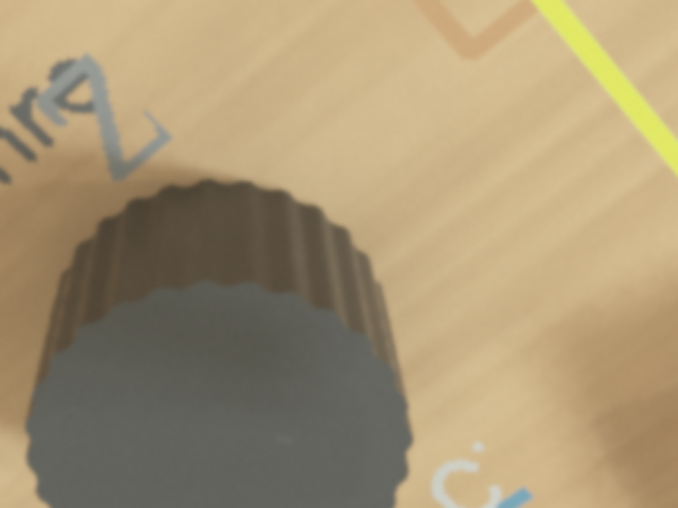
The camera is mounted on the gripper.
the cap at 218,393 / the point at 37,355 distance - 37 millimeters
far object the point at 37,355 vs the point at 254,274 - The point at 37,355
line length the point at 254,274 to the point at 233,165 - 24 millimeters
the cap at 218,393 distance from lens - 143 millimeters
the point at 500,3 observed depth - 151 millimeters
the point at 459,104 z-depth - 156 millimeters
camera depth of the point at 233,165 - 158 millimeters
